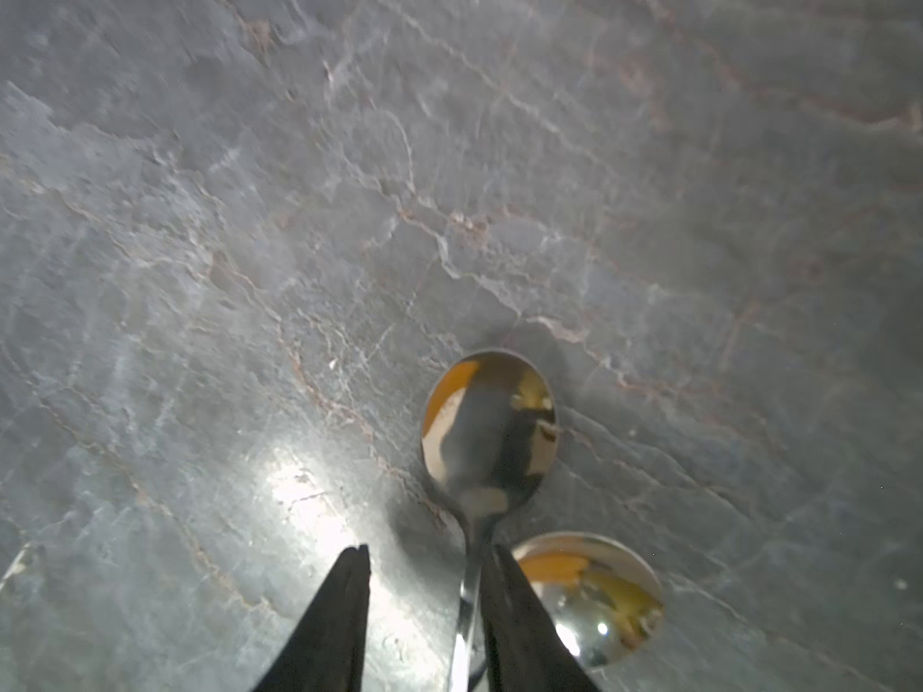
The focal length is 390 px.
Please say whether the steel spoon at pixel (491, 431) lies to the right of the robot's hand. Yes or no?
Yes

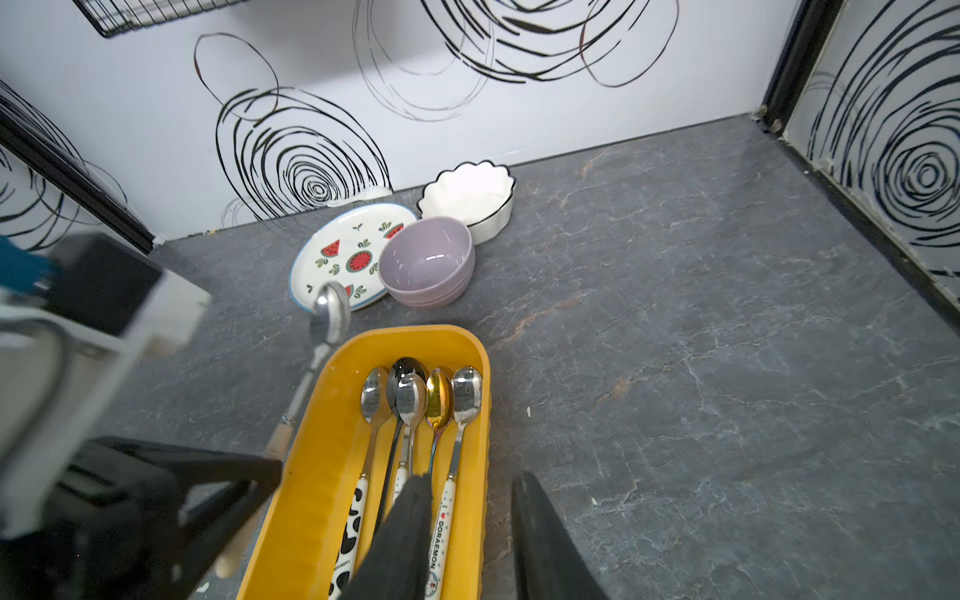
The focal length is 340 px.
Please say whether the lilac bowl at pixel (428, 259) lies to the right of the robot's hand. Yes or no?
No

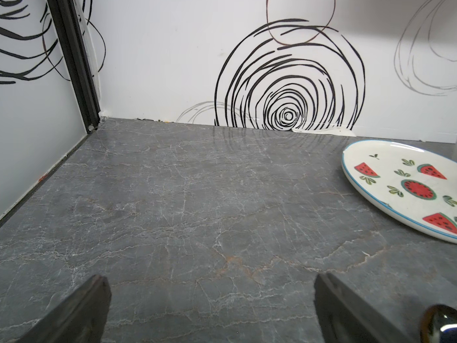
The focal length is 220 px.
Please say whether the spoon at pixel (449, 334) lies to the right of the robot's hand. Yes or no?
Yes

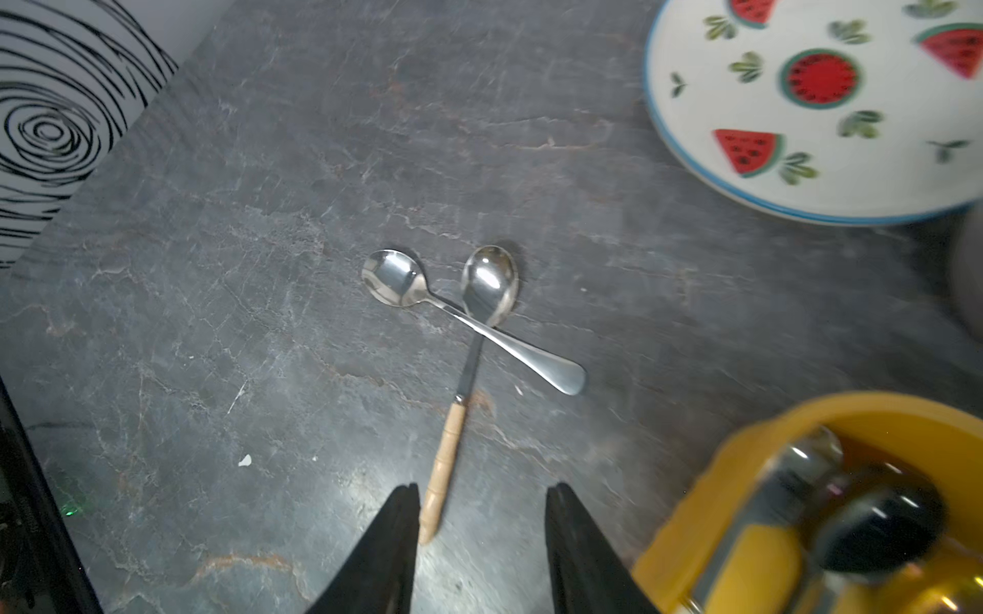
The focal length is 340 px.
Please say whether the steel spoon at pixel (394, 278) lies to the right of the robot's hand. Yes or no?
No

